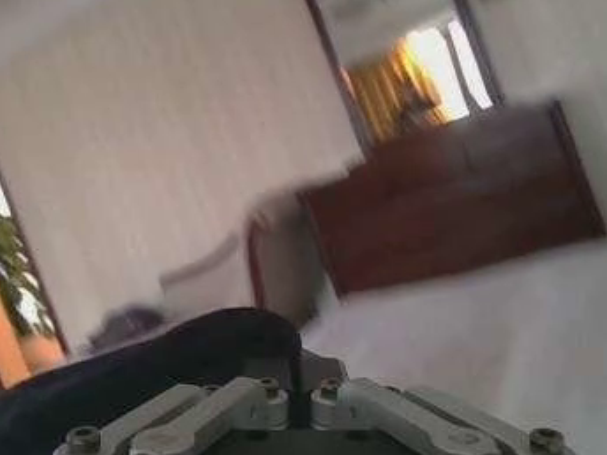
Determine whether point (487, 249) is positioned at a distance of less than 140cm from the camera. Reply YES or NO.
NO
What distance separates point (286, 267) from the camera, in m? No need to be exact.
3.19m
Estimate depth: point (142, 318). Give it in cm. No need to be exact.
389cm
